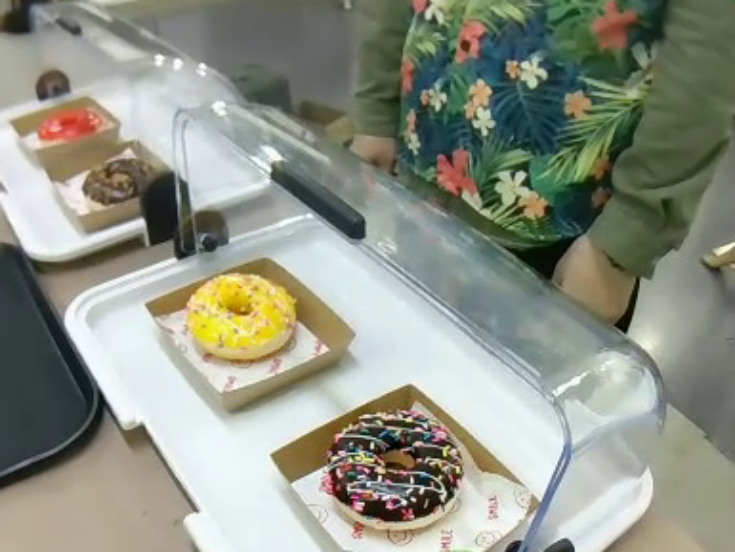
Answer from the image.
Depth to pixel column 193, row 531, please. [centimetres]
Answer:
40.8 centimetres or so.
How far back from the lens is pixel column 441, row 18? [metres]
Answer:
About 0.736 metres from the camera.
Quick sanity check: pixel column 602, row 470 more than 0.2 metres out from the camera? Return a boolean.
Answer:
true
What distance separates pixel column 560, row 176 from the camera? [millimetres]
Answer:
Somewhere near 714 millimetres.
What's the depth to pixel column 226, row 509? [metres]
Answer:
The camera is 0.448 metres from pixel column 226, row 509.
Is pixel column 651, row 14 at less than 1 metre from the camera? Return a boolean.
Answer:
true
